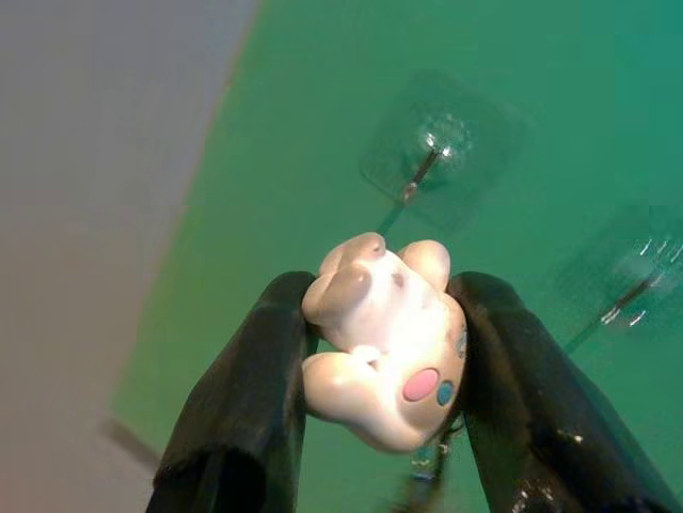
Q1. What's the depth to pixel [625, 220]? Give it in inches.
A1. 6.7 in

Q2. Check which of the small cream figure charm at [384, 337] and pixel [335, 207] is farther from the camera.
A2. pixel [335, 207]

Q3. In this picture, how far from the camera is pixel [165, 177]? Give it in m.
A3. 0.231 m

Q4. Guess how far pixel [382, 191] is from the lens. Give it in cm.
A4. 19.5 cm

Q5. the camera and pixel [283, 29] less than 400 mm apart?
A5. yes

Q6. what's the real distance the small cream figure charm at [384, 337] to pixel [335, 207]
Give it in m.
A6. 0.134 m

